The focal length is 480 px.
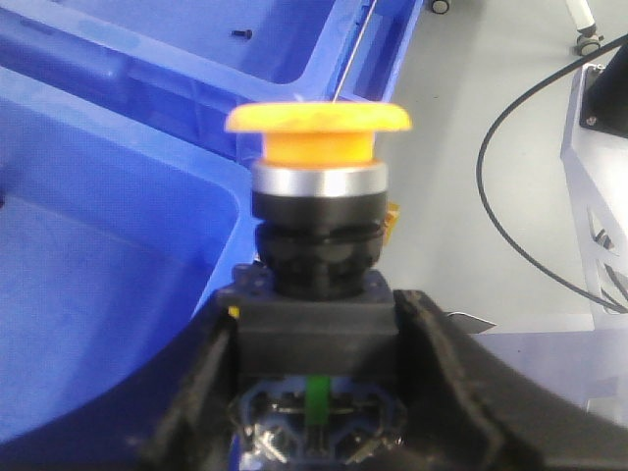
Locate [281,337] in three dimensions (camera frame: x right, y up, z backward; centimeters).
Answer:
(-0.7, -2.4, -9.5)

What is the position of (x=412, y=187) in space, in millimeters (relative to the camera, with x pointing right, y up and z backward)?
(210, 55, -1033)

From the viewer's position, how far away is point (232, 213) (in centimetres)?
25.0

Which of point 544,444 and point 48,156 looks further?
point 48,156

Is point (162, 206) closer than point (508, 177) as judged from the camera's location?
Yes

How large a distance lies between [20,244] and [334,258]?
1.151ft

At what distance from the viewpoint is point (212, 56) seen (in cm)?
46.1

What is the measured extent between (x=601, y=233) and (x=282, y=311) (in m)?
0.455

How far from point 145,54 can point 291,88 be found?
0.079m

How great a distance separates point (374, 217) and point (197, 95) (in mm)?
207

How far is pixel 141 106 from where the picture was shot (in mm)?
312

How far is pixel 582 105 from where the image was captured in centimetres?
45.1

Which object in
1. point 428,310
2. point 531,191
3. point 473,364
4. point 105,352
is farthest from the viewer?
point 531,191

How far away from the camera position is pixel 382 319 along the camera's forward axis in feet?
0.324

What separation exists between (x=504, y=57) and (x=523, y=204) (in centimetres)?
37.1

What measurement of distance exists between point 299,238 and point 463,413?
4.3cm

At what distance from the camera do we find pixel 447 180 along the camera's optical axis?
104.1 cm

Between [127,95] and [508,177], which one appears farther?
[508,177]

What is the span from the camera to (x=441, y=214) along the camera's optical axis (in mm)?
1019

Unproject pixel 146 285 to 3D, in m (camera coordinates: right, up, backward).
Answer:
(-0.129, -0.055, -0.370)

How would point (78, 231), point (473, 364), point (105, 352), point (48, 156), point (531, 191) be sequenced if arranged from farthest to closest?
point (531, 191)
point (78, 231)
point (105, 352)
point (48, 156)
point (473, 364)

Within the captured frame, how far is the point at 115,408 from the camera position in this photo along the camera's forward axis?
6.9 centimetres

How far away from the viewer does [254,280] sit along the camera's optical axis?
0.354ft
